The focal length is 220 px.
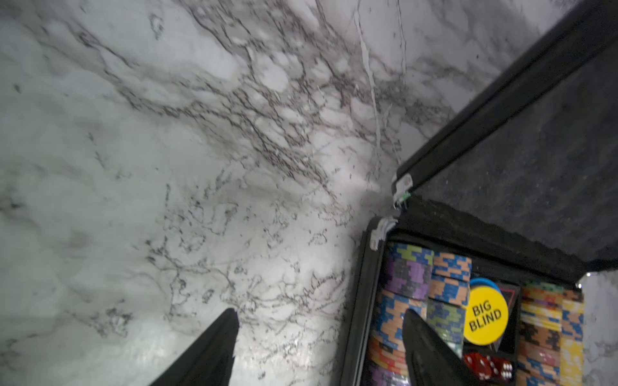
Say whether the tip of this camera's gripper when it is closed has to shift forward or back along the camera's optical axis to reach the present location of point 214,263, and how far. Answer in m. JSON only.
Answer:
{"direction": "forward", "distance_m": 0.056}

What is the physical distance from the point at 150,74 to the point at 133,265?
0.117 m

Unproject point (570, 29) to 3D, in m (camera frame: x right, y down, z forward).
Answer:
(0.091, -0.055, 0.077)

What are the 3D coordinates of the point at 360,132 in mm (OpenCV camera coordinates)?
(43, -54, 198)

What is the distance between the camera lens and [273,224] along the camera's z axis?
0.545ft

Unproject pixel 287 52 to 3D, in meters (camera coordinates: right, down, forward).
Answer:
(-0.021, -0.110, 0.178)

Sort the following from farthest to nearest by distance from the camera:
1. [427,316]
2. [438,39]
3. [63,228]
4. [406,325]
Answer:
[438,39], [427,316], [63,228], [406,325]

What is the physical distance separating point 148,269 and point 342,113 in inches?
7.18

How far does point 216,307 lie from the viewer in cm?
15.0

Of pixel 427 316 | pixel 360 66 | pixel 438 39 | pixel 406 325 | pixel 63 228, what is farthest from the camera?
pixel 438 39

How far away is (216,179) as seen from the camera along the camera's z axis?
155 mm

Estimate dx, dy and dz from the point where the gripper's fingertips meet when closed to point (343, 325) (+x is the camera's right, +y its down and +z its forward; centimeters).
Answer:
(2.5, 5.1, 8.6)

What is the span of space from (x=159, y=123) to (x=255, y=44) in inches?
3.58

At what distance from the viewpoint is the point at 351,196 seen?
190 mm

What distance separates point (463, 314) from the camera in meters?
0.155

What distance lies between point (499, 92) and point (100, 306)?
237mm

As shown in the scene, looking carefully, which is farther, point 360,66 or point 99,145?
point 360,66

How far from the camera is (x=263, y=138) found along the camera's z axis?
168 millimetres

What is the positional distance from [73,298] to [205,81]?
149 millimetres

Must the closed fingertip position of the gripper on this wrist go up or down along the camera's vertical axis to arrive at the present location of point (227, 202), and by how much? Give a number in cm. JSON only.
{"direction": "up", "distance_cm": 4.5}

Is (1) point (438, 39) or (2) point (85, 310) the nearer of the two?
(2) point (85, 310)

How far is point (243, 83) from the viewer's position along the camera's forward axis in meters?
0.165

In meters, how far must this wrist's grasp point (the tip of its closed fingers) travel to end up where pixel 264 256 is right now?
0.076

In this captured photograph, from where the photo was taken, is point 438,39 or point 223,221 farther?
point 438,39

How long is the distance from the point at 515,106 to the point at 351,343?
0.534 ft

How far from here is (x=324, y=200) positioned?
0.595 feet

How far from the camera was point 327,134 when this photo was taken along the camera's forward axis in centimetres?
18.6
